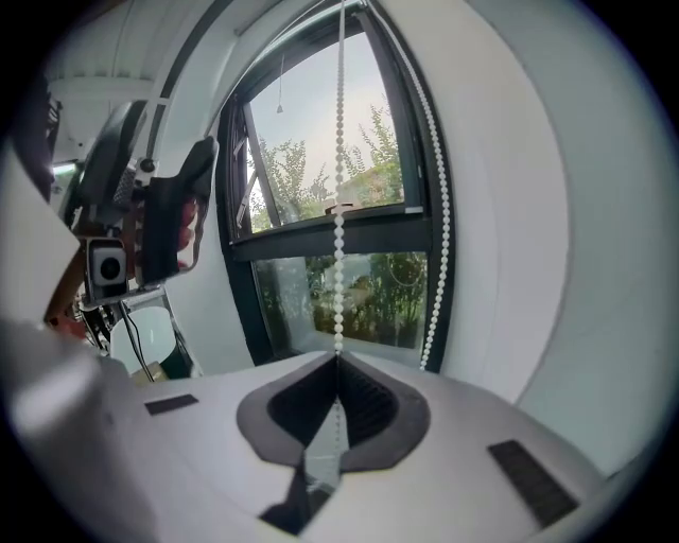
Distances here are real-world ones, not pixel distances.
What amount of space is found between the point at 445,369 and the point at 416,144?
1.462 feet

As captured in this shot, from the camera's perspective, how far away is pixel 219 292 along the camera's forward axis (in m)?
0.56

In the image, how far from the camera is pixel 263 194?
676 mm

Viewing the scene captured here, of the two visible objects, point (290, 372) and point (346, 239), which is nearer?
point (290, 372)

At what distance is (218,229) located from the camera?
553mm

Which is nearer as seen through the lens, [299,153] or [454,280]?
[454,280]

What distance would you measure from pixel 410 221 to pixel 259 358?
35.24 inches

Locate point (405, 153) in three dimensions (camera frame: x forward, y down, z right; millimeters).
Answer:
(251, -227, 119)

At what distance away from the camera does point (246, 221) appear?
0.64 meters

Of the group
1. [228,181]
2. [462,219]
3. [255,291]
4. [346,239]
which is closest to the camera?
[462,219]

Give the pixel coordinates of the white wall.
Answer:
[530, 211]

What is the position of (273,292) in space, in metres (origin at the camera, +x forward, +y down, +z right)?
(0.789, 0.103, -0.363)

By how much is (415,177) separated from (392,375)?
314 millimetres

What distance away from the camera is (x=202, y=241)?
0.50m

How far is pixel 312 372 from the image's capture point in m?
0.08

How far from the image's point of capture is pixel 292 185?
23.86 inches

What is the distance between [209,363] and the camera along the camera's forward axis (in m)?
0.49

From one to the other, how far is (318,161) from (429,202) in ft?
1.51
